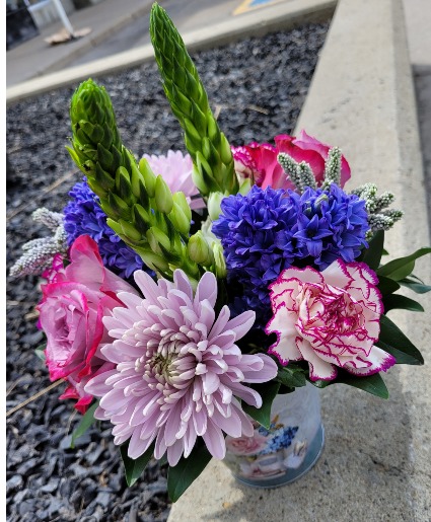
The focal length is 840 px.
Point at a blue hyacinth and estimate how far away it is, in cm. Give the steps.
Location: (285, 236)
Edge pixels: (226, 258), (364, 208)
Apparent size = sqrt((364 - 226)^2 + (258 - 208)^2) = 147 px
Real size ≈ 8.1 cm
Depth = focal length * real size / apparent size = 840 * 8.1 / 147 = 46.3 cm
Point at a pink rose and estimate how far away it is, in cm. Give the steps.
Location: (78, 318)
Edge pixels: (76, 407), (86, 237)
Apparent size = sqrt((86 - 76)^2 + (407 - 237)^2) = 170 px
Real size ≈ 9.7 cm
Depth = focal length * real size / apparent size = 840 * 9.7 / 170 = 47.9 cm
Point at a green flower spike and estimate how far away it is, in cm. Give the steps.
Location: (130, 187)
Edge pixels: (73, 95), (193, 280)
Apparent size = sqrt((193 - 73)^2 + (280 - 95)^2) = 221 px
Real size ≈ 11.2 cm
Depth = focal length * real size / apparent size = 840 * 11.2 / 221 = 42.6 cm
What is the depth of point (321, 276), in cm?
45.8
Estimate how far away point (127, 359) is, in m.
0.46
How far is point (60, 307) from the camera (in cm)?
47.9
